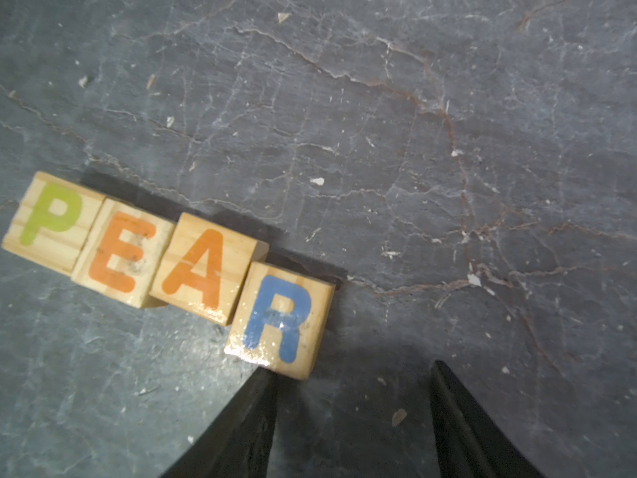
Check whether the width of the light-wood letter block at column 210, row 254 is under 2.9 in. yes
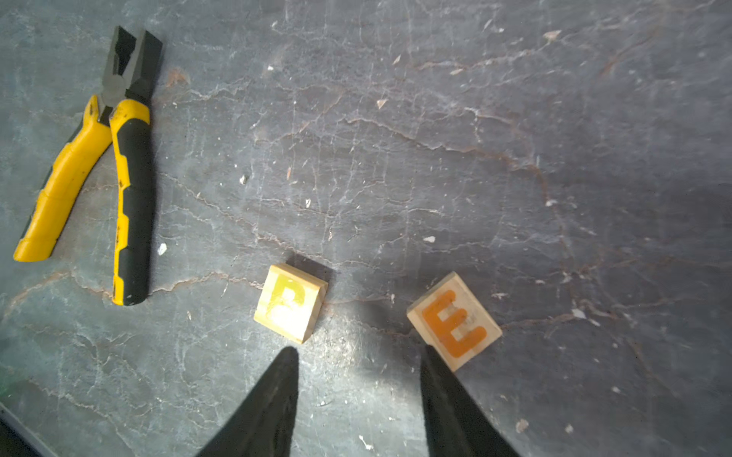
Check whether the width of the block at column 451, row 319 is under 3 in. yes
